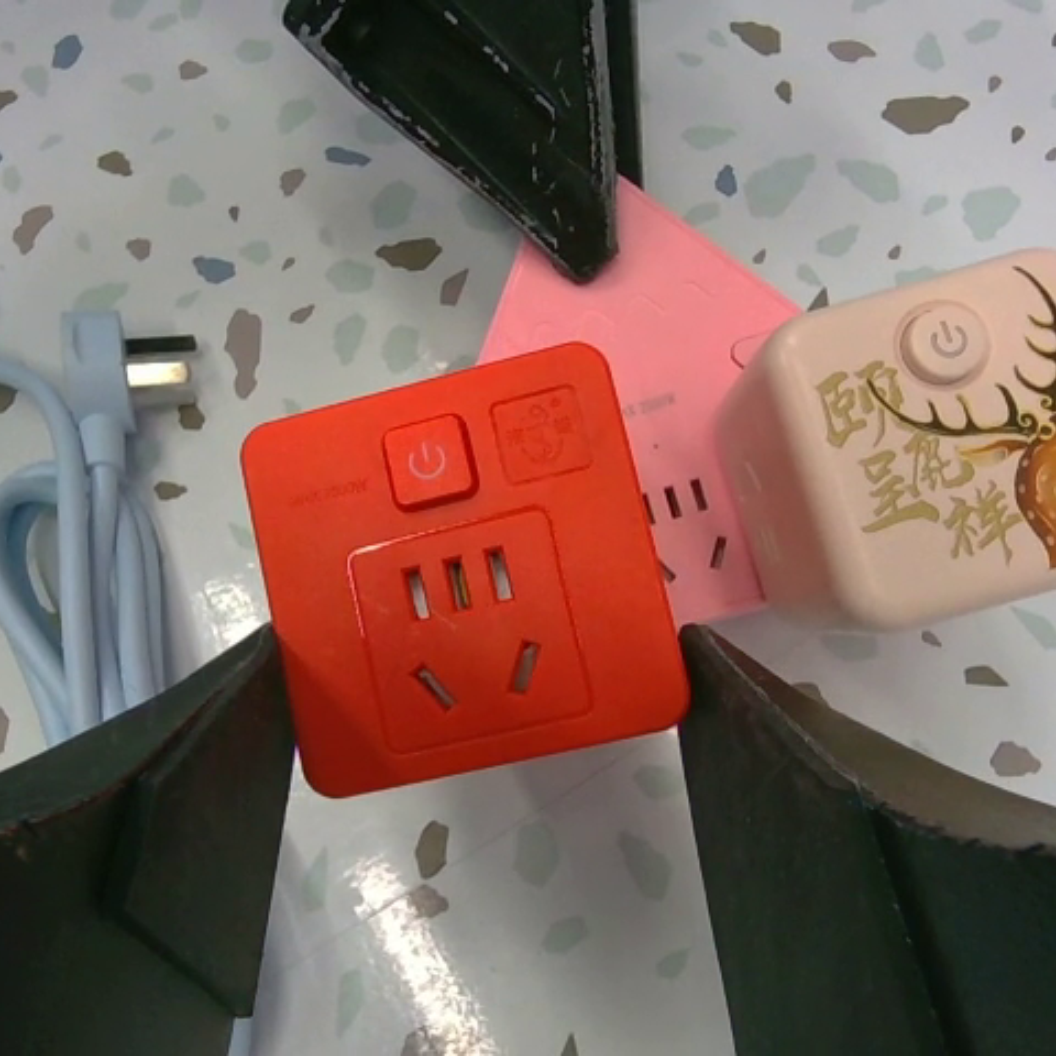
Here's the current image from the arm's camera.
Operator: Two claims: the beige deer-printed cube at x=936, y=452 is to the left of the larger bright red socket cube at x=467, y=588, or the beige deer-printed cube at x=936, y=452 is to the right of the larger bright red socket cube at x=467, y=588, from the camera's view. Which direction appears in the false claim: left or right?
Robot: Left
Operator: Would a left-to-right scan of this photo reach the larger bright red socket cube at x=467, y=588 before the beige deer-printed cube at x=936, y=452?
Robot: Yes
